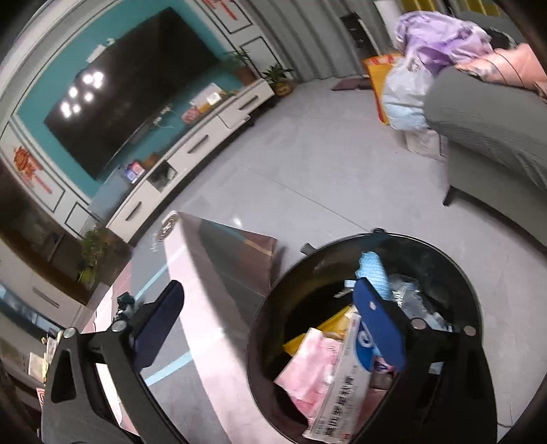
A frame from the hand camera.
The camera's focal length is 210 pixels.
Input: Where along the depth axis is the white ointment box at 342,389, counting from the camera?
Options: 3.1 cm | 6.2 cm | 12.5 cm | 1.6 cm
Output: 12.5 cm
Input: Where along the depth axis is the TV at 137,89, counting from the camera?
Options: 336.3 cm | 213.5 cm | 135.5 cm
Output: 135.5 cm
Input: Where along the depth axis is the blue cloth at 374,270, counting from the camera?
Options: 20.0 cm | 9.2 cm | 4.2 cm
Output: 20.0 cm
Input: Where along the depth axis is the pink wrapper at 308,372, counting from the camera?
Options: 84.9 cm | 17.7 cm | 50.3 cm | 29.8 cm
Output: 17.7 cm
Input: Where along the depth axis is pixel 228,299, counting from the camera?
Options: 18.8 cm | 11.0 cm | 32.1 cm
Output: 32.1 cm
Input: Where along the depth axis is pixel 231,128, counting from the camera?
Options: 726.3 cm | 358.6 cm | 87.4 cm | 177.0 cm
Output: 177.0 cm
